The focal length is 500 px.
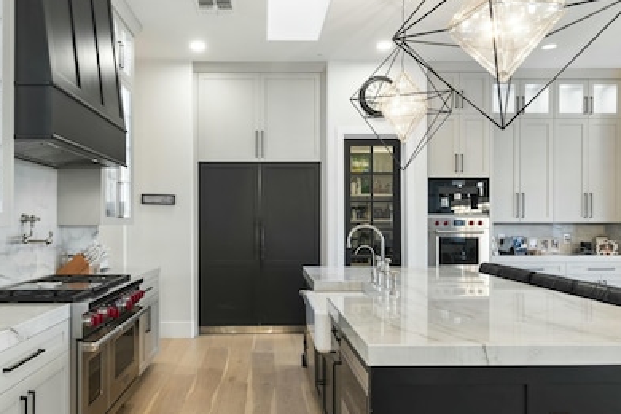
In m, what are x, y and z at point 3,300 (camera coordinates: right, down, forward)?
(-1.55, 0.47, 2.36)

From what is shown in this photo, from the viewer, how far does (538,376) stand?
5.46 ft

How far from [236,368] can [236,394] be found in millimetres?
664

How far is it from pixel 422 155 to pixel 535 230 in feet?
6.30

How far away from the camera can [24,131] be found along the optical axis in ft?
7.76

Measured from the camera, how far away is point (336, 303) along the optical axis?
2328 millimetres

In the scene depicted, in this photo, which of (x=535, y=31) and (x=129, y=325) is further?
(x=129, y=325)

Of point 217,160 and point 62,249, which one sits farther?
point 217,160

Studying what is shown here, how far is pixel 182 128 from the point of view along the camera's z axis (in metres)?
5.45

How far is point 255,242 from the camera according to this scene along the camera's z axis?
5668mm

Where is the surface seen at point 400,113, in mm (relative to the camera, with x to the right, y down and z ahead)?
(681, -713, 3944)

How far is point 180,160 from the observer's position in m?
5.44

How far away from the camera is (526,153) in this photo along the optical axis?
6.17 metres

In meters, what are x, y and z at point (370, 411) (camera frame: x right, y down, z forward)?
(0.19, 0.68, 1.62)

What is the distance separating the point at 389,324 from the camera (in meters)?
1.87

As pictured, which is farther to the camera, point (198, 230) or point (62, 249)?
point (198, 230)

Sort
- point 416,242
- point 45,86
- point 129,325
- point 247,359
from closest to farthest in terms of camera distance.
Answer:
point 45,86 < point 129,325 < point 247,359 < point 416,242

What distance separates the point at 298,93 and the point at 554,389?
4658 mm

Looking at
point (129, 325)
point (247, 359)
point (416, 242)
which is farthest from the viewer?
point (416, 242)

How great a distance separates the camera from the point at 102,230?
16.0ft

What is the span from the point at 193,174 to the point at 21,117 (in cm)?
312

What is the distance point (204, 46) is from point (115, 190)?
198 centimetres

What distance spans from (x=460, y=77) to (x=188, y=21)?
3.23 m
